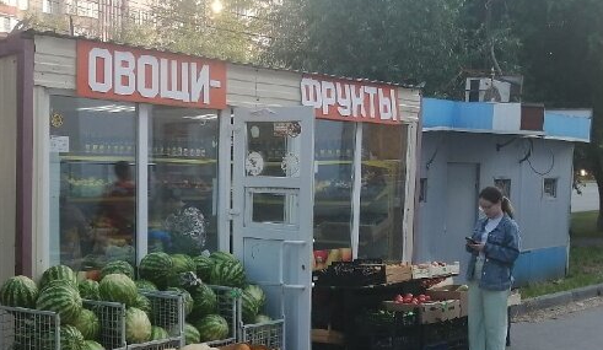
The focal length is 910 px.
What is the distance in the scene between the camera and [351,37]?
19712 millimetres

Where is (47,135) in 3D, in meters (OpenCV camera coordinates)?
(-2.00, -0.31, 7.06)

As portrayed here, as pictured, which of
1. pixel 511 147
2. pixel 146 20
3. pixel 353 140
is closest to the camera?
pixel 353 140

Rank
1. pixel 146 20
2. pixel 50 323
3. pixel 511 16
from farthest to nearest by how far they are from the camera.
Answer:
1. pixel 146 20
2. pixel 511 16
3. pixel 50 323

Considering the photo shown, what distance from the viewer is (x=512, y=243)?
8757mm

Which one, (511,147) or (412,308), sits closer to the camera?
(412,308)

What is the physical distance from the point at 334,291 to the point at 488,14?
446 inches

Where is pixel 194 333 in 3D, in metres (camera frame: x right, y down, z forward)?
(-0.87, 1.28, 7.41)

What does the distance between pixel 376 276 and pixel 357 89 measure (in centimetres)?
269

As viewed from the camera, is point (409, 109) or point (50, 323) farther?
point (409, 109)

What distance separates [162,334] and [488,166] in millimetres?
9136

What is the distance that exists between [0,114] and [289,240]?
286 cm

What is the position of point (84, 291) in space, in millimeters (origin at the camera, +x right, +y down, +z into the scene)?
(-1644, 881, 6859)

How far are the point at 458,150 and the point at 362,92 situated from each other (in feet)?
12.8

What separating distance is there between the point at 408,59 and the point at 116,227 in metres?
11.9

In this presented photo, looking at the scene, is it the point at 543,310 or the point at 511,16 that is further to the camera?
the point at 511,16

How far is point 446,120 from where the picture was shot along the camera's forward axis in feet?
44.9

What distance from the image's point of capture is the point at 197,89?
8.53 metres

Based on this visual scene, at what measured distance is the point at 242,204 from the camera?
349 inches

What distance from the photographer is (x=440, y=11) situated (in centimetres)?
1850

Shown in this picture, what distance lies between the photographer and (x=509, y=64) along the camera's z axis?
20.0 m

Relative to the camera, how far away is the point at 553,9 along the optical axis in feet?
66.1

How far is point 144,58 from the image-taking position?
7.93 metres
